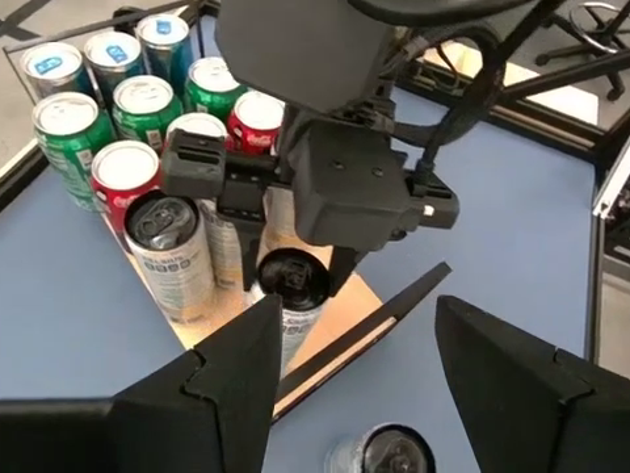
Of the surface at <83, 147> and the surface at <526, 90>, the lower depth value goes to the surface at <83, 147>.
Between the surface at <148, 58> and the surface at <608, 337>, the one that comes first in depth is the surface at <148, 58>.
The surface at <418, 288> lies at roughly 34.5 cm from the camera.
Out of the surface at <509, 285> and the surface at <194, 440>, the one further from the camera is the surface at <509, 285>.
